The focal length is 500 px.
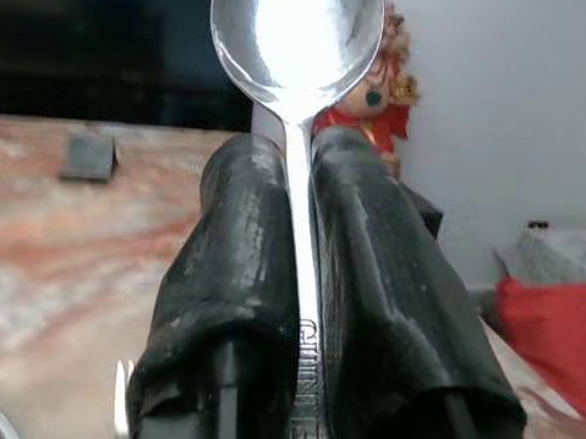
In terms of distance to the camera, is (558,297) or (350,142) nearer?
(350,142)

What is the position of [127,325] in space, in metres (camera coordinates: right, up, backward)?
(-0.111, -0.072, -0.327)

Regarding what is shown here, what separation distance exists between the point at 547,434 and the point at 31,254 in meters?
0.39

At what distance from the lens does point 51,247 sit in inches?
16.15

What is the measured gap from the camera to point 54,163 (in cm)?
60.9

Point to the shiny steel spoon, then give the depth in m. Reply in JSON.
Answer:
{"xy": [296, 16], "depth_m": 0.114}

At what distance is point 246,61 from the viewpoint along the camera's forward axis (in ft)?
0.37

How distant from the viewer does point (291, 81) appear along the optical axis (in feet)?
0.37

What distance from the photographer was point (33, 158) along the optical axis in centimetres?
61.2

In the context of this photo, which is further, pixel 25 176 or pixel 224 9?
pixel 25 176

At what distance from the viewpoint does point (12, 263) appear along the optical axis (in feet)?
1.24

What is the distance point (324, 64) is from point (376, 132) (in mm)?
1211

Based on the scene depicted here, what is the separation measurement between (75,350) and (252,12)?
255mm

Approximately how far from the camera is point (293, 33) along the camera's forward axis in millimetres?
114

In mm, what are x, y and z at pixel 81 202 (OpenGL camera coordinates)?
(-221, 18, -506)

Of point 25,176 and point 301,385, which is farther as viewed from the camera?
point 25,176

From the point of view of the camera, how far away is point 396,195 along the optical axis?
76mm
